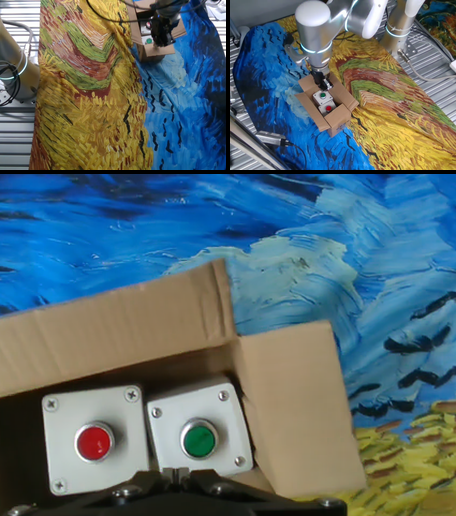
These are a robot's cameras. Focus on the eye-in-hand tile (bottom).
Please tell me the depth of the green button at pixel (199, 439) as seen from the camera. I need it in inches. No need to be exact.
14 in, roughly.
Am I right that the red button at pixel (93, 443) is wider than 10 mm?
Yes
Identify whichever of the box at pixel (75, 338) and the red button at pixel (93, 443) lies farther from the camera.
The red button is the more distant one.
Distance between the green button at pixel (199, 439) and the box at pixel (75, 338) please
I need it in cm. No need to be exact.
My estimate is 13 cm.
